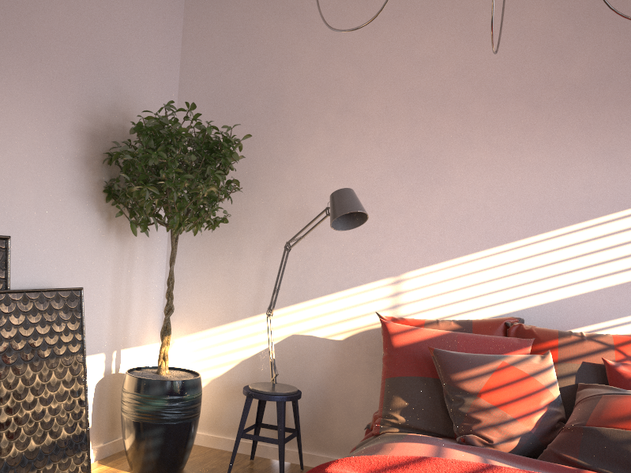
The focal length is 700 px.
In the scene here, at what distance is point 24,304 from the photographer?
3.01 meters

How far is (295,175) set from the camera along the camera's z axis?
4.22 meters

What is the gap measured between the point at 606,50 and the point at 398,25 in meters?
1.11

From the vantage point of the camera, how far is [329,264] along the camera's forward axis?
412 centimetres

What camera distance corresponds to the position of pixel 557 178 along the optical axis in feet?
12.3

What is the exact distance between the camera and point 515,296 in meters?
3.79

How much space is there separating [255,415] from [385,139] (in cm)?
183

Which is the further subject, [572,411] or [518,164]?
[518,164]

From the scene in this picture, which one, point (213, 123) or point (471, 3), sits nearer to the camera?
point (471, 3)

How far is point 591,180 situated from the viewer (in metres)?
3.70

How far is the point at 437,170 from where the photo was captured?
3957 millimetres

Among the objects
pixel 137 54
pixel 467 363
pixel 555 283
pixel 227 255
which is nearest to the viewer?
pixel 467 363

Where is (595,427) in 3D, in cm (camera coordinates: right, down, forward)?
(110, 75, 272)

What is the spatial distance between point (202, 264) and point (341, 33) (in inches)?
63.6

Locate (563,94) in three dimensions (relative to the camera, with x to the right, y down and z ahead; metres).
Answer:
(1.30, -0.74, 3.77)

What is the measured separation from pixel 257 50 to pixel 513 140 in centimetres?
161

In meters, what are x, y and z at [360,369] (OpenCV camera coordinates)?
(0.26, 0.77, 4.04)

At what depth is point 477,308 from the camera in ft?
12.6

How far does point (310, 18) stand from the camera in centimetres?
423

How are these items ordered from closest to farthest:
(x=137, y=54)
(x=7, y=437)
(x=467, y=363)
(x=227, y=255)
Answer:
(x=7, y=437) → (x=467, y=363) → (x=137, y=54) → (x=227, y=255)

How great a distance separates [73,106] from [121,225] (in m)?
0.74

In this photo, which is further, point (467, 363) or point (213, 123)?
point (213, 123)

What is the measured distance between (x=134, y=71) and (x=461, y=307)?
227cm
